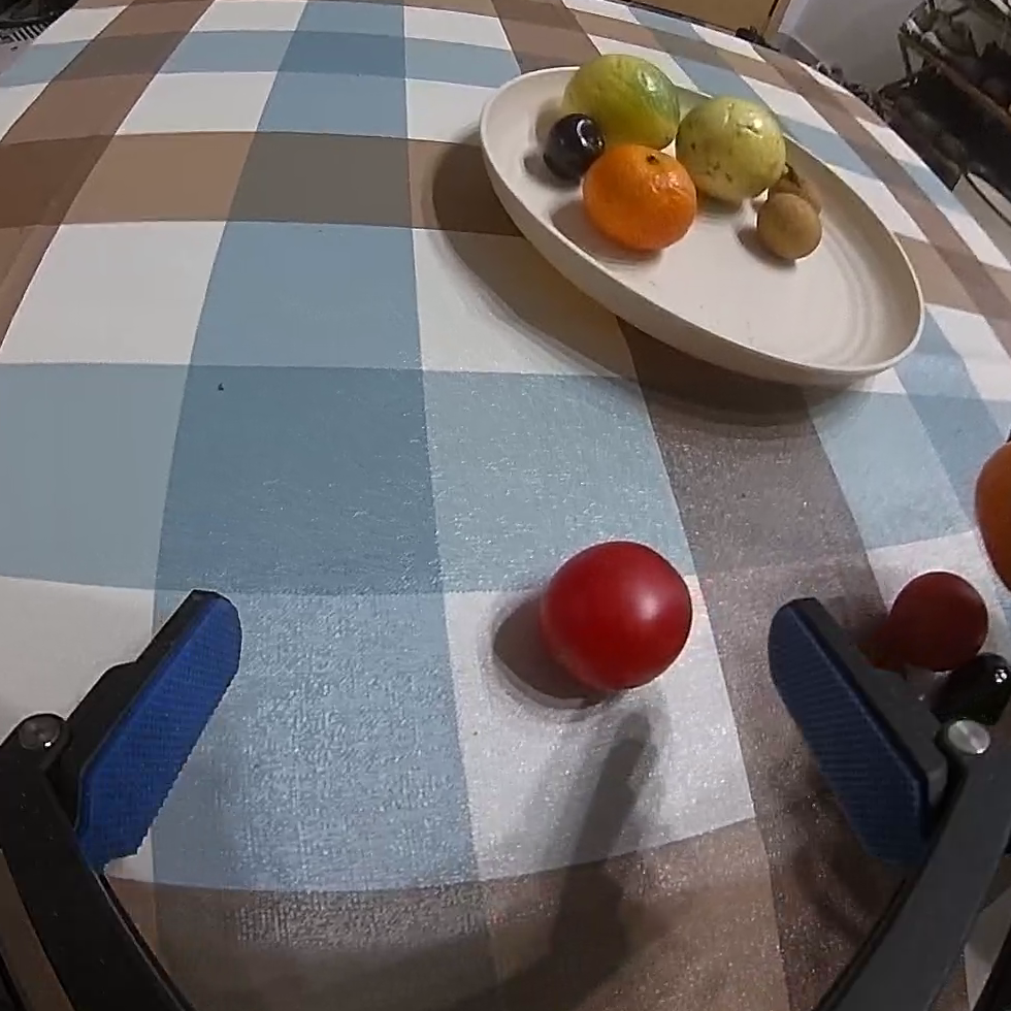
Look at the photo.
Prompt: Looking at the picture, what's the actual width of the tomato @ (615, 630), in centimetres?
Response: 3.2

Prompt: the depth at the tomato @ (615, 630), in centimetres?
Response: 12.1

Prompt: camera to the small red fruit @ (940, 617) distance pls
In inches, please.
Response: 5.5

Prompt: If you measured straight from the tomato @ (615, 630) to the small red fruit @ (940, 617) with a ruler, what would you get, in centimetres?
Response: 10.2

